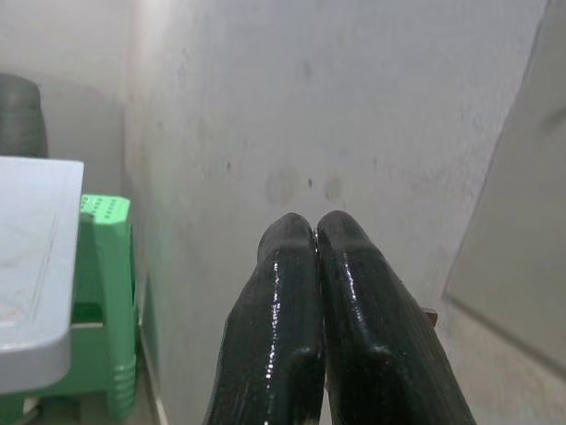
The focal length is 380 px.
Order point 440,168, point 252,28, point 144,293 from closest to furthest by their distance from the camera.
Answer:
point 440,168
point 252,28
point 144,293

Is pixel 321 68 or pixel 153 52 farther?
pixel 153 52

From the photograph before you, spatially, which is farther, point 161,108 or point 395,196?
point 161,108

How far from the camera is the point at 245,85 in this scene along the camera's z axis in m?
0.525

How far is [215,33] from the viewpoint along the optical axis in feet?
2.109

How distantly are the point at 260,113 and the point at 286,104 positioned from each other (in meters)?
0.065

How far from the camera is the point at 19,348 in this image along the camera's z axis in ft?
1.041

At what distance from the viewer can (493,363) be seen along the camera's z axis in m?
0.220

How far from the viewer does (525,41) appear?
0.673 feet

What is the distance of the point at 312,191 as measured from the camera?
0.382 m

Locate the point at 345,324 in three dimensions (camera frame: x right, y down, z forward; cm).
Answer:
(1.0, 1.9, 6.3)

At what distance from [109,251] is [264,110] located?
622 millimetres

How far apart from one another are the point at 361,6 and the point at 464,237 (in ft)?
0.709

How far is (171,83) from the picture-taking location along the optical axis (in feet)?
2.980

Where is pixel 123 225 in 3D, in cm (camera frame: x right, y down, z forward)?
(-39.4, 3.2, 92.4)

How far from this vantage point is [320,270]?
0.077 m

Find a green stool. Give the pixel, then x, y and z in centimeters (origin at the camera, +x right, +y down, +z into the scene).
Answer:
(101, 305), at (-45.0, 22.9, 92.6)

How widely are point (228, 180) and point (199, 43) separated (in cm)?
32.3
